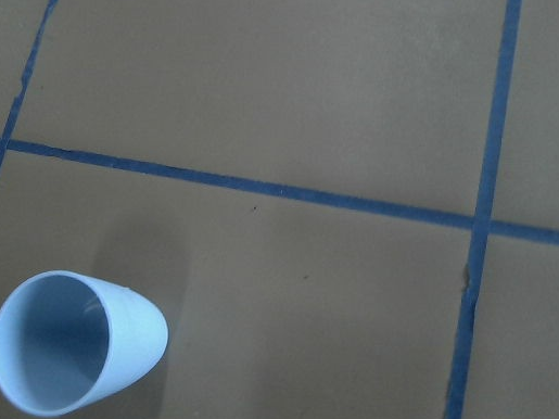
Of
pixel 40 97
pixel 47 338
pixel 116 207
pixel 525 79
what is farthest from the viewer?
pixel 40 97

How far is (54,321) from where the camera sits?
0.339m

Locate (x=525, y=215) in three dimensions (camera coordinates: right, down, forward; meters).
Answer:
(0.165, 0.004, 0.345)

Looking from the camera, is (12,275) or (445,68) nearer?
(445,68)

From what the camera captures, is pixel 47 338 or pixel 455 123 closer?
pixel 47 338

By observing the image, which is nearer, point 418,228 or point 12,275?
point 418,228

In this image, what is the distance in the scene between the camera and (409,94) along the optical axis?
377mm

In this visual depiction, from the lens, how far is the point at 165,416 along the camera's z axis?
358 millimetres

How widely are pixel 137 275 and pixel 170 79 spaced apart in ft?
0.541

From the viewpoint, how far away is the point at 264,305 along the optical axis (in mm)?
362

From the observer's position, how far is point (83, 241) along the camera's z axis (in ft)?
1.311

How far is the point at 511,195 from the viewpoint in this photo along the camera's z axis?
1.144 feet

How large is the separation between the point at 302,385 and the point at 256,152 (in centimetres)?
17.3

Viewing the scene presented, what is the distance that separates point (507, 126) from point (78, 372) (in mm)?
344

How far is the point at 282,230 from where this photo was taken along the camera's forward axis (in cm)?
37.2

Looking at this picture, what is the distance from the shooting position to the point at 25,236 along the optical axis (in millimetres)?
410

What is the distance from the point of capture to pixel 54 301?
0.323 m

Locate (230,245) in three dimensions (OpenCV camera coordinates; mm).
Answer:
(-37, 27, 376)

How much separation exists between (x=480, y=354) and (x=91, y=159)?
32.8cm

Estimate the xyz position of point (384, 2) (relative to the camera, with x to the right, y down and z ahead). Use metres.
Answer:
(0.083, -0.164, 0.397)

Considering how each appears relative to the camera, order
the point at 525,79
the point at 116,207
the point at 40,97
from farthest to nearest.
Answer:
the point at 40,97 → the point at 116,207 → the point at 525,79

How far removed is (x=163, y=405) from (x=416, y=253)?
0.209 metres

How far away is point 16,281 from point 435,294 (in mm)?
325
